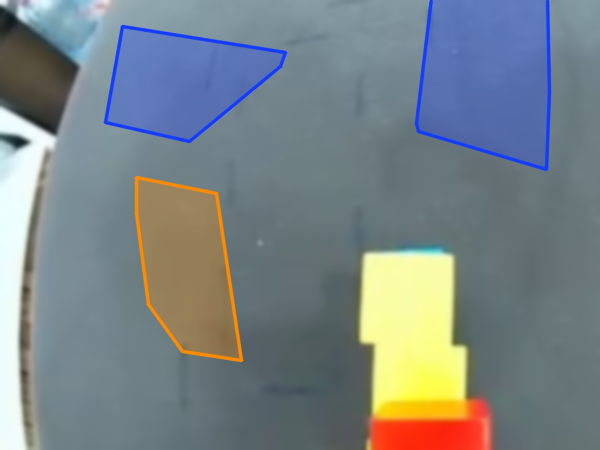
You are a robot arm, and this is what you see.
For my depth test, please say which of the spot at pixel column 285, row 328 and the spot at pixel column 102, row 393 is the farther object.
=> The spot at pixel column 102, row 393
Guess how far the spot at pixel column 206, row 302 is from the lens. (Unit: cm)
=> 26.2 cm
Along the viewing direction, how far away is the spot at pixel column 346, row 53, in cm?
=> 27.9 cm
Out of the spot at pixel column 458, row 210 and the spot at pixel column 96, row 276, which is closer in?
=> The spot at pixel column 458, row 210
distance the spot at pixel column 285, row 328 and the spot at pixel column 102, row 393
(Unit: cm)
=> 15.9 cm
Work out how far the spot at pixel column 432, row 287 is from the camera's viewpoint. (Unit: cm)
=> 13.3 cm
